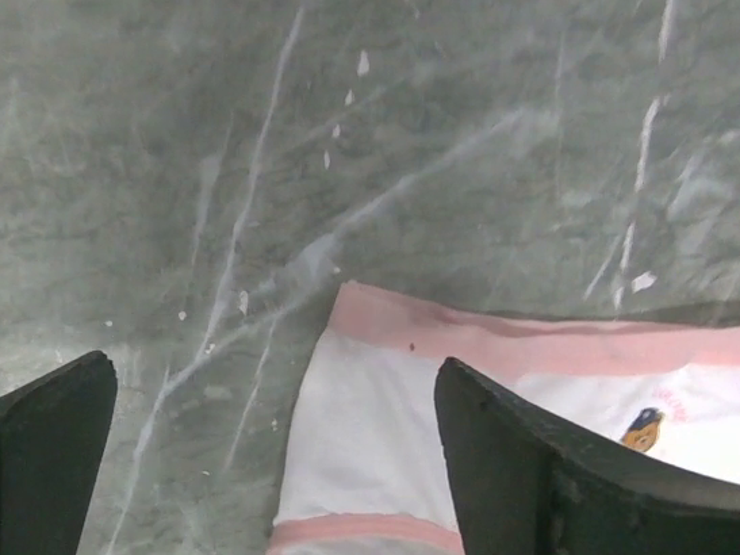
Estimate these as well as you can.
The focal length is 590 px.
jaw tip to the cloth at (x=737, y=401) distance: 20.0 cm
